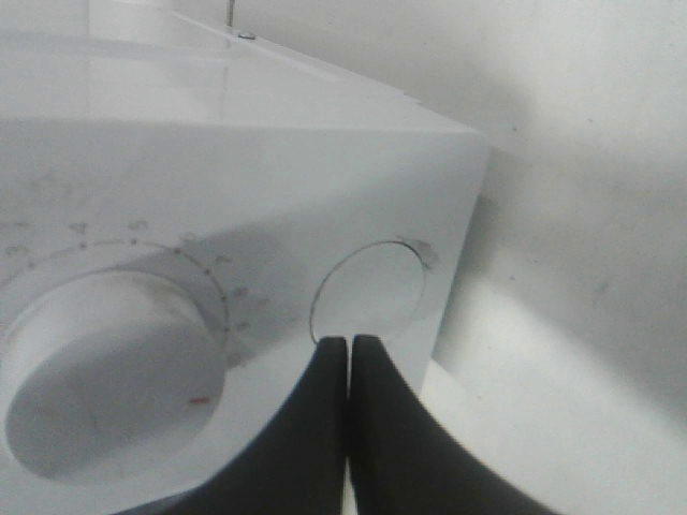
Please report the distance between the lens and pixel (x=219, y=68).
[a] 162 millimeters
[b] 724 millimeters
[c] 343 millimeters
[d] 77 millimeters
a

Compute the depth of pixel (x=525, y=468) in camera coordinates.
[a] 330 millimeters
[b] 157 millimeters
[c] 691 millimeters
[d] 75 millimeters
b

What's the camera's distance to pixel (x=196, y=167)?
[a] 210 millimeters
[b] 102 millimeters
b

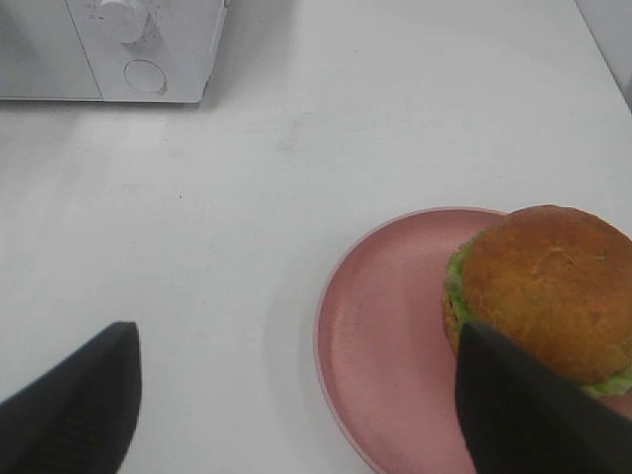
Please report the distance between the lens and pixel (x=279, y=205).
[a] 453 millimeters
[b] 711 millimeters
a

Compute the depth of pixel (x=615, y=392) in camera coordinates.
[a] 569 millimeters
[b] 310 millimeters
b

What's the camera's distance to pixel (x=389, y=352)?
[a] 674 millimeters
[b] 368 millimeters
b

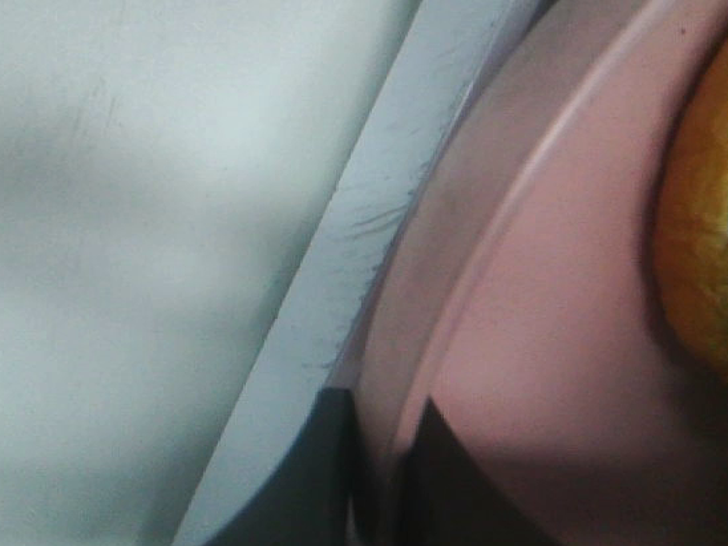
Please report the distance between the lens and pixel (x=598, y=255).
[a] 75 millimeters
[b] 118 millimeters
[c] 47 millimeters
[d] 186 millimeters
b

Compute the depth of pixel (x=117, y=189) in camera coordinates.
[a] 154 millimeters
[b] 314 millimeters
a

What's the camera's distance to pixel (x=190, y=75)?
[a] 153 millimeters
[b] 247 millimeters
a

